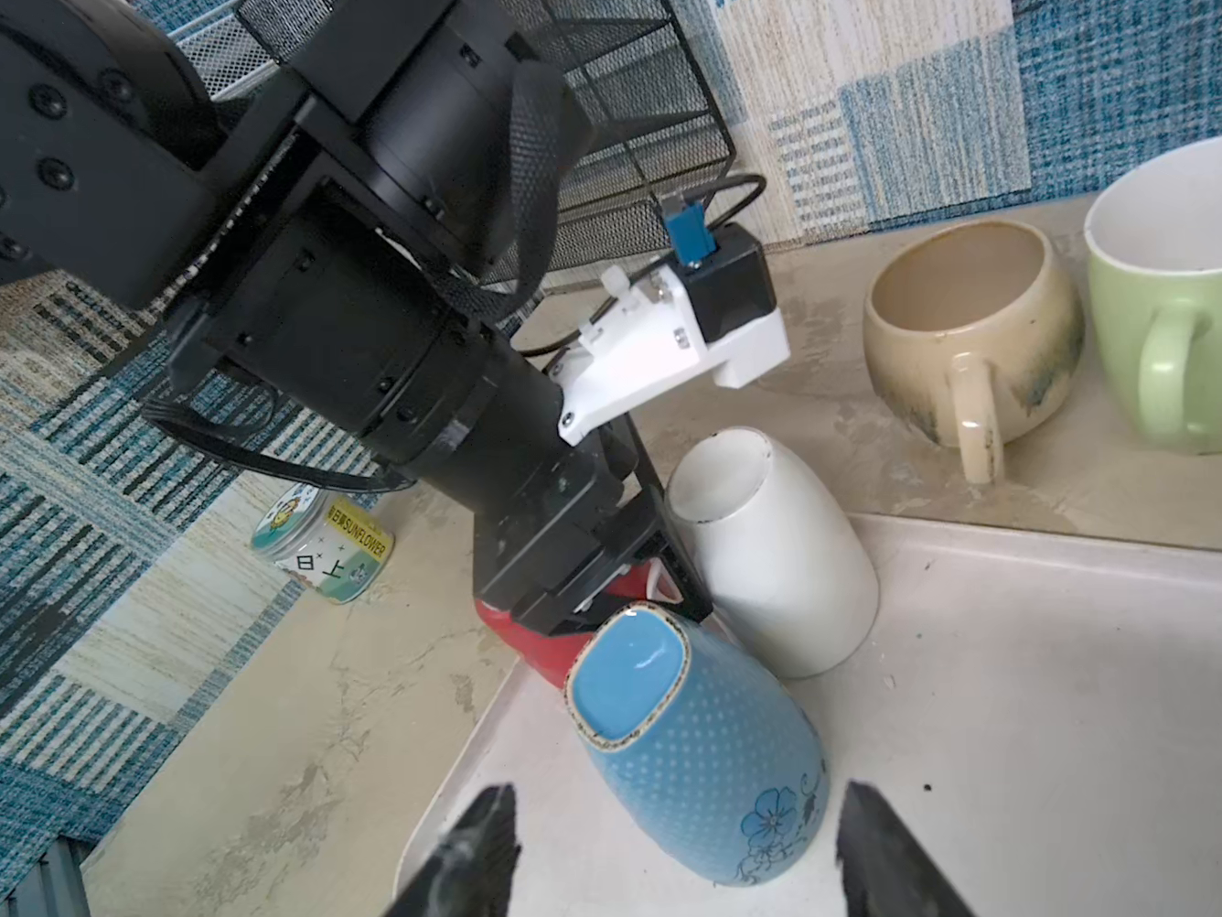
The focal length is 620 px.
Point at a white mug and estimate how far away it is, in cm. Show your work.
Location: (770, 553)
Opposite edges: (701, 440), (843, 660)
Span in pixels = √((843 − 701)² + (660 − 440)²) = 262 px
Physical span ≈ 12.0 cm
Depth = focal length × physical span / span in pixels = 620 × 12.0 / 262 = 28.4 cm
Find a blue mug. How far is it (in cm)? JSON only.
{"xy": [692, 753], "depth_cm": 22.0}
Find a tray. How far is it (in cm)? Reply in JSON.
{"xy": [1141, 744], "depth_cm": 22.5}
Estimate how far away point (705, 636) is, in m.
0.237
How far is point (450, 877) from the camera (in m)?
0.077
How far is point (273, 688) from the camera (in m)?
0.551
